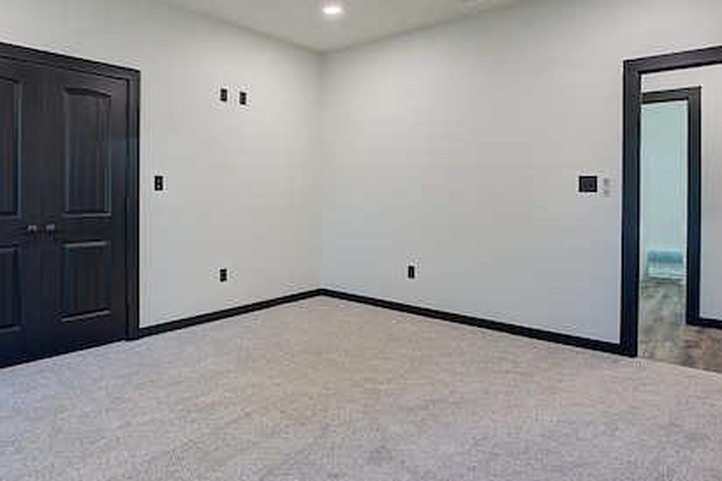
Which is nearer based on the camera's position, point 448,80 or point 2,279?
point 2,279

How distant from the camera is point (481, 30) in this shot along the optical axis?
4605mm

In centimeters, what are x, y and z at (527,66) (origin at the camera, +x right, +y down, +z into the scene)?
(134, -144, 438)

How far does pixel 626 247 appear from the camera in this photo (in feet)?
13.2

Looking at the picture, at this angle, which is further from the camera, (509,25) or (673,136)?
(673,136)

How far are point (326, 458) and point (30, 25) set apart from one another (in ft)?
10.9

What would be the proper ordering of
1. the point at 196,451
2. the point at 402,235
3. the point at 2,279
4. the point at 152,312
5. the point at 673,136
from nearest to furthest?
the point at 196,451 < the point at 2,279 < the point at 152,312 < the point at 402,235 < the point at 673,136

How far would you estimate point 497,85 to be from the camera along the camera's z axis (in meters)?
4.56

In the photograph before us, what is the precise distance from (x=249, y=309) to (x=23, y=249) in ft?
7.11

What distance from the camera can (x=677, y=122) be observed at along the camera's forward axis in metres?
7.11

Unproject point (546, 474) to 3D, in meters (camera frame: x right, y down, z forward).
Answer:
(0.76, 0.97, 2.36)

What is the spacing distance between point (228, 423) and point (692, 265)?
4.51m

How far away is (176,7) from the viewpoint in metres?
4.21

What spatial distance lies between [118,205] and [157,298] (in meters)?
0.85

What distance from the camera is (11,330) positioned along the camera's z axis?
334 cm

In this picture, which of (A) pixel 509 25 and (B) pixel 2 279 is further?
(A) pixel 509 25

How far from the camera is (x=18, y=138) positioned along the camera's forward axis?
128 inches

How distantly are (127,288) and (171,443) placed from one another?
74.5 inches

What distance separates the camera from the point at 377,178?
540cm

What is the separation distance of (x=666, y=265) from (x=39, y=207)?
7321mm

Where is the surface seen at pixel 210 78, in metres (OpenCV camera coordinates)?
(-1.37, -1.47, 4.55)

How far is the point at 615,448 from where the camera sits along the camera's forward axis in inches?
103

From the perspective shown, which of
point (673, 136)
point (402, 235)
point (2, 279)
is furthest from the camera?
point (673, 136)
